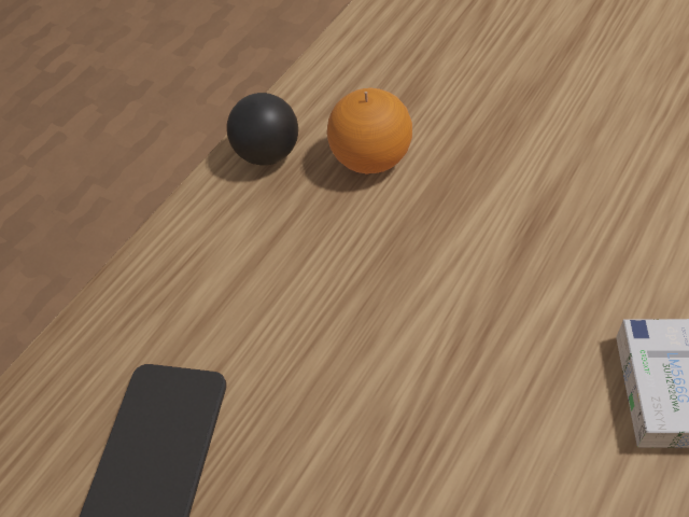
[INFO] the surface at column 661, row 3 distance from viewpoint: 30.6 inches
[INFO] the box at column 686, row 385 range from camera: 19.5 inches
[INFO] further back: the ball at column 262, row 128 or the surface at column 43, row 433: the ball at column 262, row 128
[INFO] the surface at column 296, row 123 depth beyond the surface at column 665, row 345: 6.0 inches
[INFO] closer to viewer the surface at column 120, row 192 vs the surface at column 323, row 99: the surface at column 323, row 99
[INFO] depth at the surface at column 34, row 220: 60.0 inches
